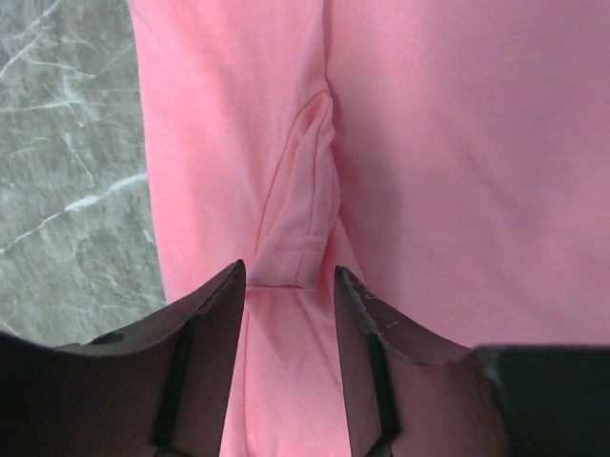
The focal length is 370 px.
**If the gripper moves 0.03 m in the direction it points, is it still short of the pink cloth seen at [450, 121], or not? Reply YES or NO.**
YES.

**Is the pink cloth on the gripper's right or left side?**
right

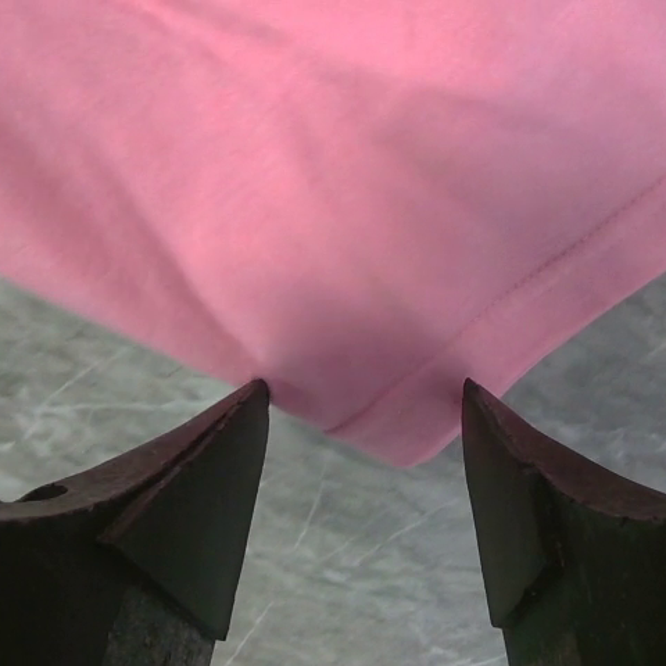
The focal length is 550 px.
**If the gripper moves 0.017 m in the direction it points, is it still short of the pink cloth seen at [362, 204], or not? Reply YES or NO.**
YES.

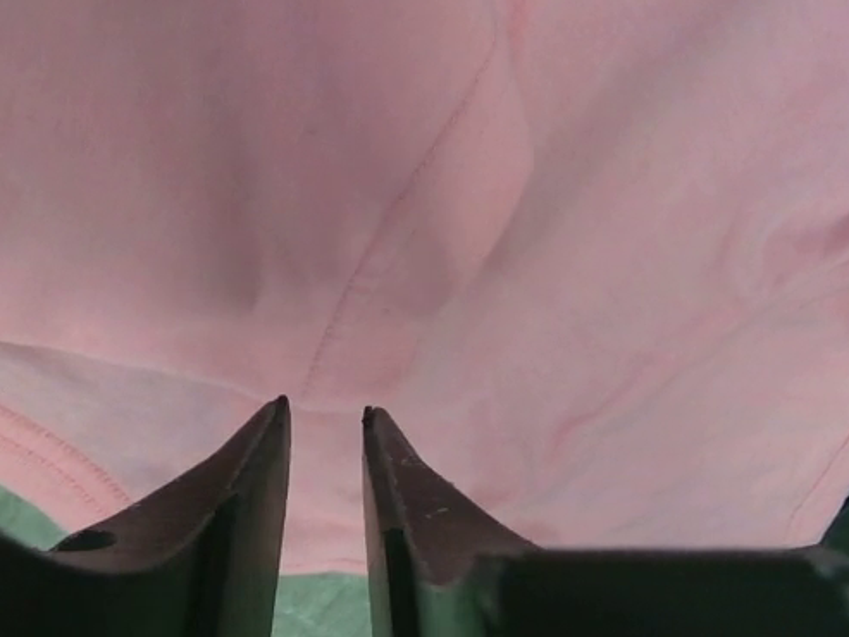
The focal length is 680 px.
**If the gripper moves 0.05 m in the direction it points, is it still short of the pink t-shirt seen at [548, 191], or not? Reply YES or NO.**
YES.

